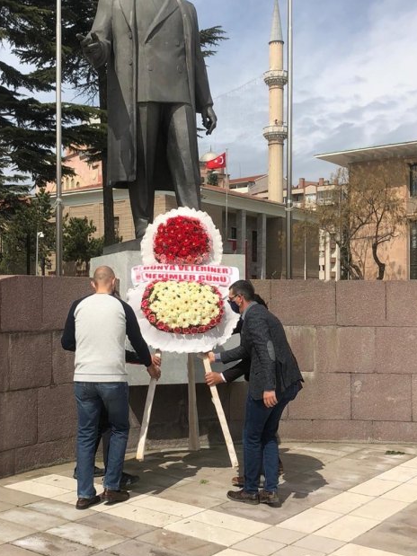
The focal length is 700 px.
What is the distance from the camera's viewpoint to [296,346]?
828 cm

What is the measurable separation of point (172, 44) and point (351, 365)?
417cm

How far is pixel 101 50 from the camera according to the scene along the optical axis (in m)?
7.43

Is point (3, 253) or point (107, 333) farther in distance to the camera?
point (3, 253)

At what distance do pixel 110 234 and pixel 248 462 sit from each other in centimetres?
1804

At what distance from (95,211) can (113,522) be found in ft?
156

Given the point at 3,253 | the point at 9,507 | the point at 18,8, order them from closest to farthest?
the point at 9,507, the point at 18,8, the point at 3,253

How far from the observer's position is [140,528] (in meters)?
4.93

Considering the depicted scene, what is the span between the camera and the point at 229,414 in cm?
816

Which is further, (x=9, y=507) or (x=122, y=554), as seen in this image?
(x=9, y=507)

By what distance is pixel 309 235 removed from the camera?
46073mm

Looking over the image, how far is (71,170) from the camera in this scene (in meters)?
23.4

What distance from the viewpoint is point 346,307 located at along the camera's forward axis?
27.2ft

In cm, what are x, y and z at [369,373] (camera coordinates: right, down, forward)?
(190, 113, 829)

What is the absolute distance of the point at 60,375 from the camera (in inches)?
266

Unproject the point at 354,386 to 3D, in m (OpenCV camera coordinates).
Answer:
(1.73, 1.29, 8.32)

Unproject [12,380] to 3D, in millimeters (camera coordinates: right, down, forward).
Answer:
(-1790, 934, 6292)

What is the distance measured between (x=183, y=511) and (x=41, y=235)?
39.2 meters

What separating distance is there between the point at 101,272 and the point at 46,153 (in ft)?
53.6

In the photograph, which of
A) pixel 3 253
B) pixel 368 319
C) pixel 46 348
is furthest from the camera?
pixel 3 253

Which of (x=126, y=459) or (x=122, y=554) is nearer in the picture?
(x=122, y=554)

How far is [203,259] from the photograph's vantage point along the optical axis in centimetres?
693

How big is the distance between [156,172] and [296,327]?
7.97ft
